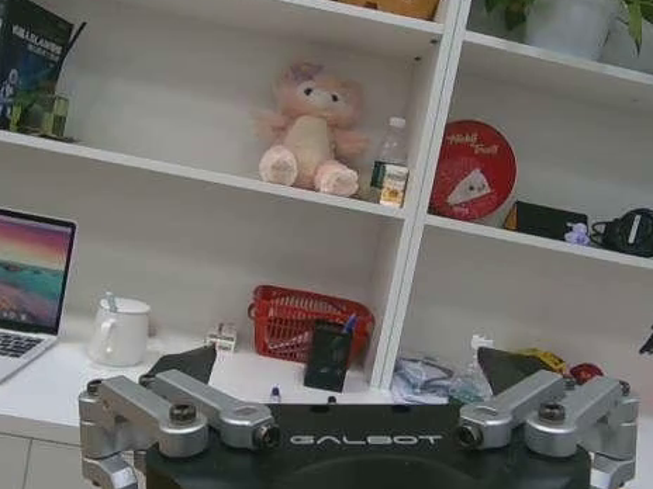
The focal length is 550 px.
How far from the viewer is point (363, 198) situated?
1.186m

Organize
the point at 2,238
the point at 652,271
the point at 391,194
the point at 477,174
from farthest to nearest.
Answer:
the point at 652,271
the point at 477,174
the point at 391,194
the point at 2,238

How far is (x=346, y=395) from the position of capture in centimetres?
98.5

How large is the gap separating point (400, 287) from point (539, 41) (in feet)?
1.808

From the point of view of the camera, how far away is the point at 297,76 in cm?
115.0

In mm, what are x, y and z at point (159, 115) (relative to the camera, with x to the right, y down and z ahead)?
(-370, -287, 1208)

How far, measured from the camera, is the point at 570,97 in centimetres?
123.8

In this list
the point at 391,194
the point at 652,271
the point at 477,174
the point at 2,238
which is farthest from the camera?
the point at 652,271

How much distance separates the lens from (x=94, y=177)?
121.2 cm

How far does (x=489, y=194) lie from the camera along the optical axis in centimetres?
119.7

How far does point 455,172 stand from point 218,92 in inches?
21.60

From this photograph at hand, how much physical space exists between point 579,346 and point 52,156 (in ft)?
4.258

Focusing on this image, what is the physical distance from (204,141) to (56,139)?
30.3 cm

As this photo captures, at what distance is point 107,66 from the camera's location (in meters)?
1.189

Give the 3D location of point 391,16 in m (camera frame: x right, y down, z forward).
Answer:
(0.118, -0.415, 0.984)

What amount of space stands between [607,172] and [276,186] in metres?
0.803

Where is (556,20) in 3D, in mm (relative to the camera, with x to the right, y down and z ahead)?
(436, -427, 1031)

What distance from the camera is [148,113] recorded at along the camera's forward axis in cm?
120.5

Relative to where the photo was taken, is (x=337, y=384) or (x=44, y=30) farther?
(x=44, y=30)

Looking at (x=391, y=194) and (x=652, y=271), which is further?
(x=652, y=271)

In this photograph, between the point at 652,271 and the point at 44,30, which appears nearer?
the point at 44,30

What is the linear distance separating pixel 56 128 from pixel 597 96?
3.728 feet

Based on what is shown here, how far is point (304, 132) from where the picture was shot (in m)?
1.114
